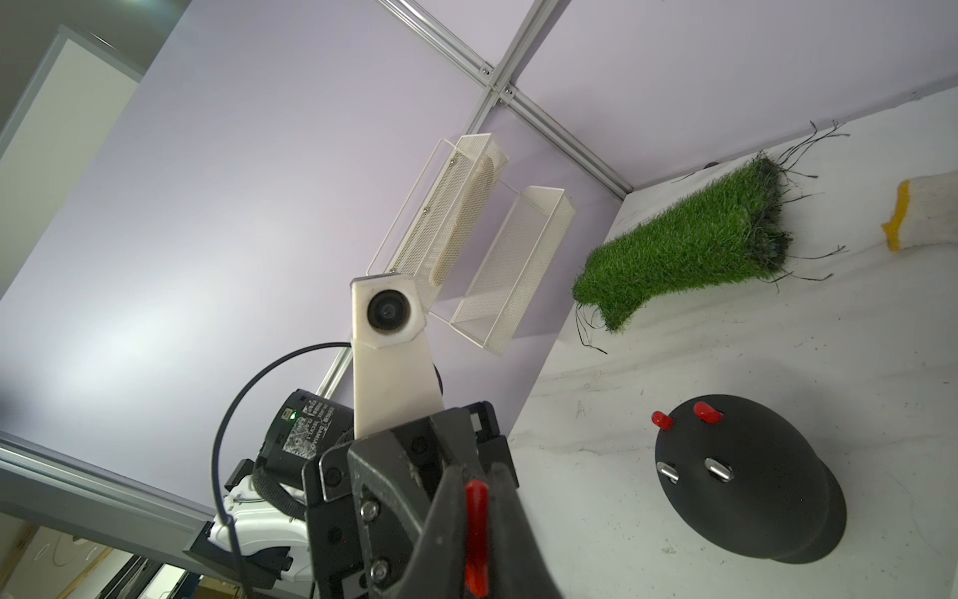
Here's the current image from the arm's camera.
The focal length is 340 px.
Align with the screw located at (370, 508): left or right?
Left.
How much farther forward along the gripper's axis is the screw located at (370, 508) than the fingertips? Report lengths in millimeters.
Approx. 25 mm.
